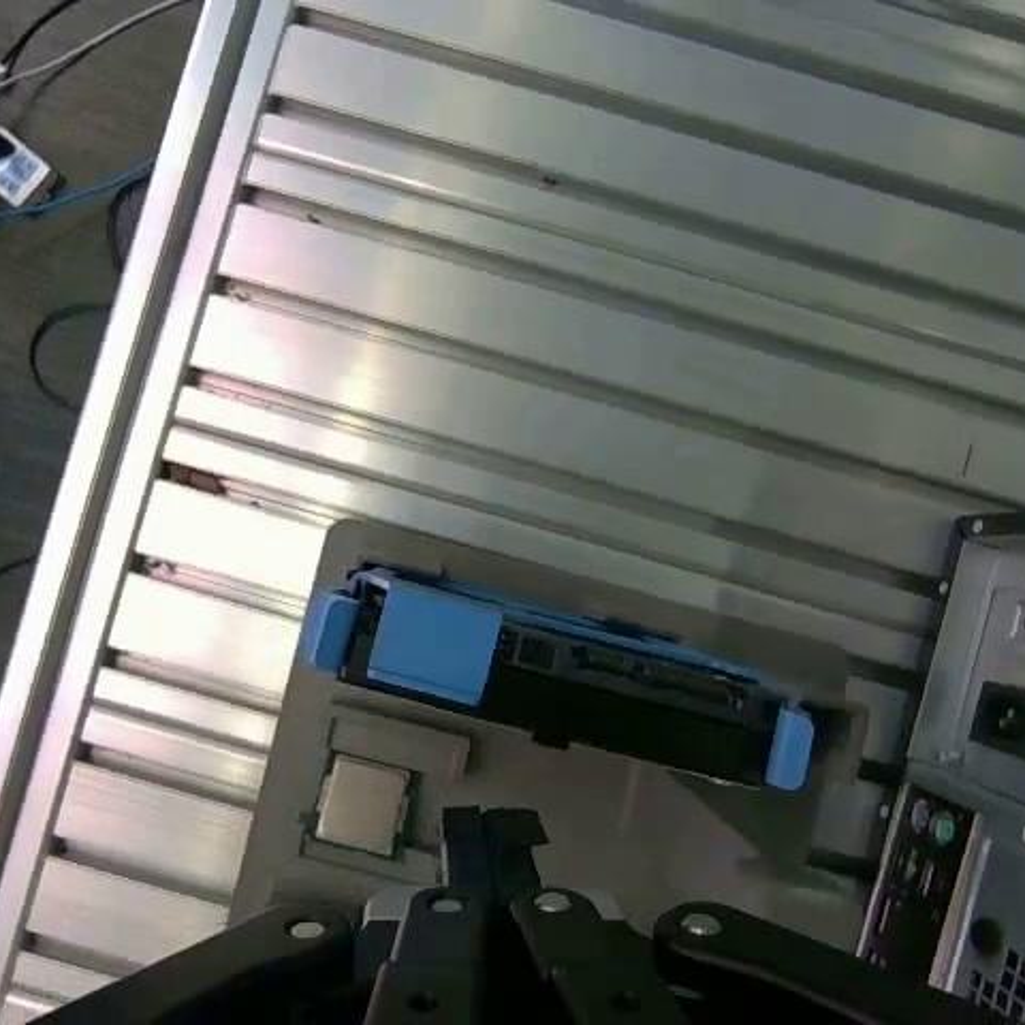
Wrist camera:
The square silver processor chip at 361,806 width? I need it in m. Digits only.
0.033
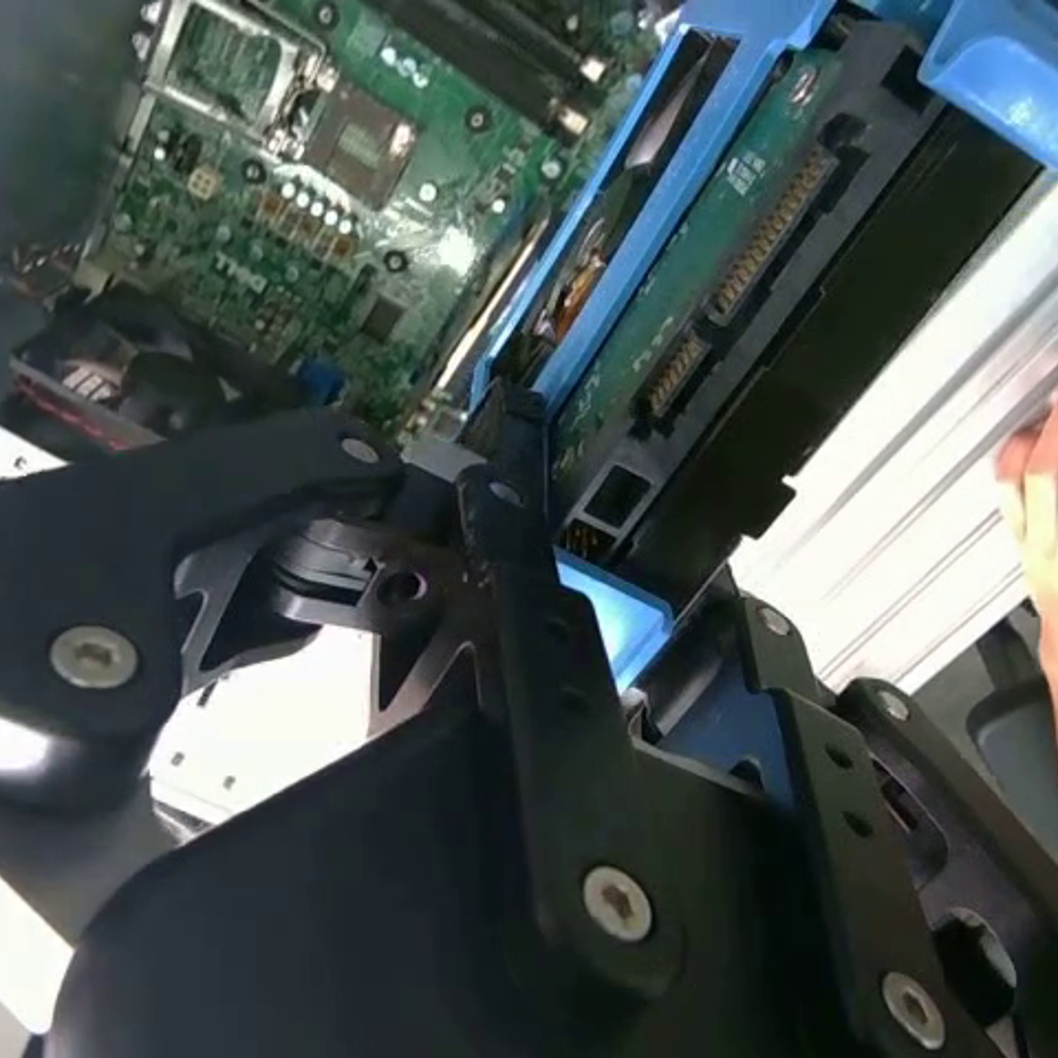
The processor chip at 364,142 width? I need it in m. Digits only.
0.043
